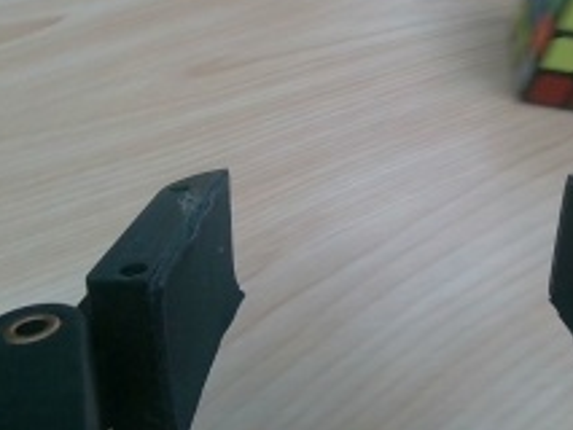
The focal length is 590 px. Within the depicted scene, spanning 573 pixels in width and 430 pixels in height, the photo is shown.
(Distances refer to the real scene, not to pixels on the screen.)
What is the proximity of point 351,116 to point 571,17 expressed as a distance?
88mm

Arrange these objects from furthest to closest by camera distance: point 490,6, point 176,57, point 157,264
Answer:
1. point 490,6
2. point 176,57
3. point 157,264

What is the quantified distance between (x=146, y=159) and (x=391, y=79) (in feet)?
0.342

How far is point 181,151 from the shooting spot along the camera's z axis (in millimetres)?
216

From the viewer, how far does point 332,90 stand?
0.236m

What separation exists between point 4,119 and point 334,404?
156mm

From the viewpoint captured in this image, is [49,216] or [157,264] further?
[49,216]

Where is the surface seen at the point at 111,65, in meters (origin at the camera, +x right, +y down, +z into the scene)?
(-0.069, -0.060, 0.239)

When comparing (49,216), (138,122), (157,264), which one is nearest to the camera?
(157,264)

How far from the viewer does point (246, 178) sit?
0.209m

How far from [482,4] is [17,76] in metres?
0.208

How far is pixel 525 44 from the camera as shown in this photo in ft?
0.764

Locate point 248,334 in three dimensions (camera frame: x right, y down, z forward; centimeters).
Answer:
(-1.1, 3.6, 17.8)

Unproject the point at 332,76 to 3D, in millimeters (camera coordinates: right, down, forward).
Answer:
(19, -57, 240)

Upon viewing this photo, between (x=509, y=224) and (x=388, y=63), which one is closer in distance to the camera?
(x=509, y=224)

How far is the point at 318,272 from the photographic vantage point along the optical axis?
0.623 feet

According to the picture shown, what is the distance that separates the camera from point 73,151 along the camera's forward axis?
21.4 cm

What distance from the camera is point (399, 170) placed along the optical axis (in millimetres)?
213

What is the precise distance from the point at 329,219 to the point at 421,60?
0.306 ft

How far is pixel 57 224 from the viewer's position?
0.647 feet

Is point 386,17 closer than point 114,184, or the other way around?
point 114,184

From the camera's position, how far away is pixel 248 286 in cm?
18.7

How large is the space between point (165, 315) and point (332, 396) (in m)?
0.105
